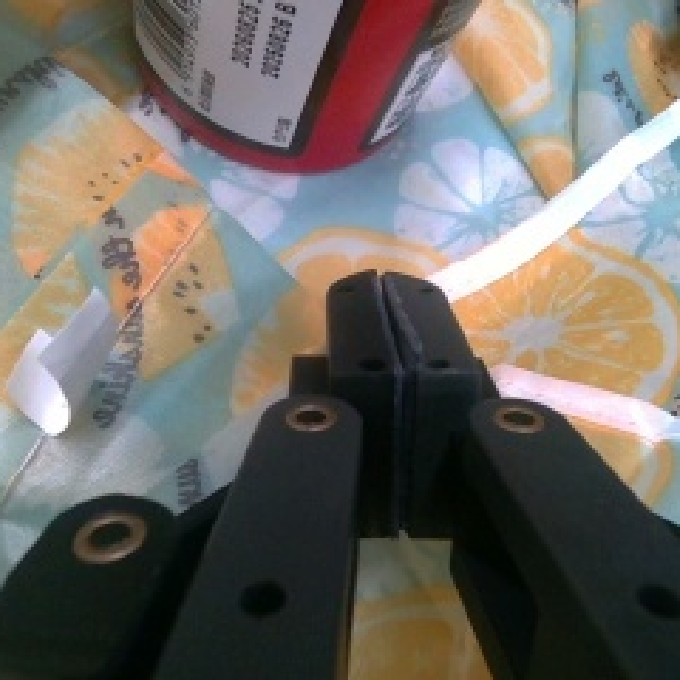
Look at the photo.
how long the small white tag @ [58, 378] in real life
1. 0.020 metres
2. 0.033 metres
1.

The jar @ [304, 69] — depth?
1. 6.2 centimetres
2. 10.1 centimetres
2.

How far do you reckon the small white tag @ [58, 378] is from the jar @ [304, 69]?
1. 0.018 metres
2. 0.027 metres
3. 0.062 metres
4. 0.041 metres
3.

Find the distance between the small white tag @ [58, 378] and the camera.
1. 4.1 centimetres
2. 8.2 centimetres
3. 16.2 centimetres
2.

